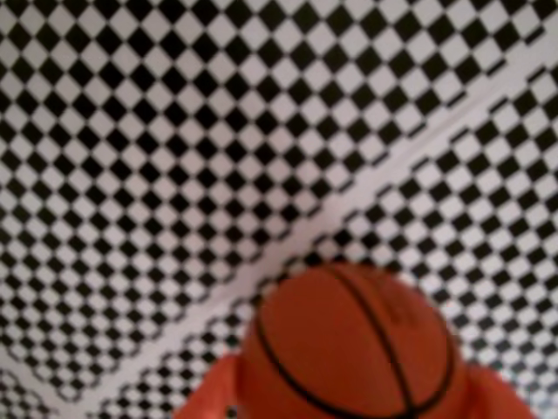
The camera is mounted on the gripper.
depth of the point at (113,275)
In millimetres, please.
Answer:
Roughly 109 millimetres
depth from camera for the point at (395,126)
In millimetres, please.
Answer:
Roughly 89 millimetres
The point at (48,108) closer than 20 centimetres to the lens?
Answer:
Yep
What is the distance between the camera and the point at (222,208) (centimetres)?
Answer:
Roughly 10.0 centimetres
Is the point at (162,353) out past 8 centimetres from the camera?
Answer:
Yep
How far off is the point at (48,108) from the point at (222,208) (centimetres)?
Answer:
Roughly 6.0 centimetres
